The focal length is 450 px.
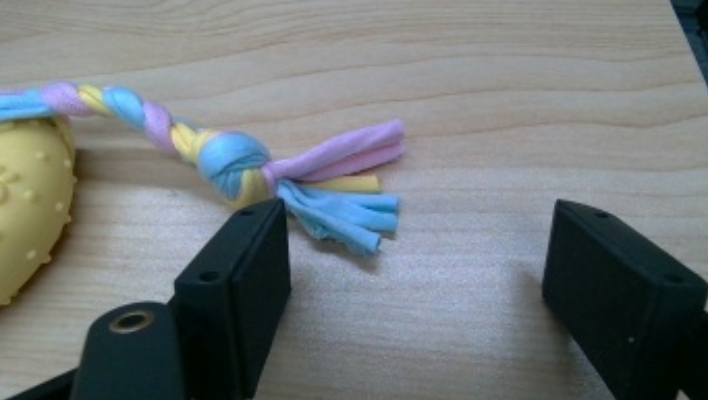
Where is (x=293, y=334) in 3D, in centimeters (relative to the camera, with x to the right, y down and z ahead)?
(-1.3, 3.1, 10.2)

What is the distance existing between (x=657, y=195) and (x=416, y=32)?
90 millimetres

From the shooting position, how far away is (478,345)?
0.099 metres

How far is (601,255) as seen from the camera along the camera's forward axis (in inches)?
2.84

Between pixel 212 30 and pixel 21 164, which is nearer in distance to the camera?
pixel 21 164

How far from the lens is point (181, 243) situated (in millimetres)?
116

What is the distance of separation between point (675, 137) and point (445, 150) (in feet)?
0.222

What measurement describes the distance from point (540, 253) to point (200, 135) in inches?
3.47

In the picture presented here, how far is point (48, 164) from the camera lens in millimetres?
109

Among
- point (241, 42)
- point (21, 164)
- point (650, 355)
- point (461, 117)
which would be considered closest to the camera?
point (650, 355)

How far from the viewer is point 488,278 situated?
4.20 inches

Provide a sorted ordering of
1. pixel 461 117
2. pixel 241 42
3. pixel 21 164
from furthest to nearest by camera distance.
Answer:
1. pixel 241 42
2. pixel 461 117
3. pixel 21 164

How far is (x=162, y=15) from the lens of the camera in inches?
6.37

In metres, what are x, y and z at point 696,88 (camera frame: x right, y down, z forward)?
(0.107, -0.035, 0.135)

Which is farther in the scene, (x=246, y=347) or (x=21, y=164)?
(x=21, y=164)

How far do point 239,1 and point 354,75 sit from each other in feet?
0.181

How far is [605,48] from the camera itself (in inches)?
5.73

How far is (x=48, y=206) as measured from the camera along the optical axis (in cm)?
10.6

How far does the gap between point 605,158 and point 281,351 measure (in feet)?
0.330

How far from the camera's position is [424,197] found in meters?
0.119

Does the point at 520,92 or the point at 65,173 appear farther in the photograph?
the point at 520,92

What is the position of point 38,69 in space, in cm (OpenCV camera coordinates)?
(-10.0, -4.1, 15.1)

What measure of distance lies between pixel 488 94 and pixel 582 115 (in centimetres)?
2.8
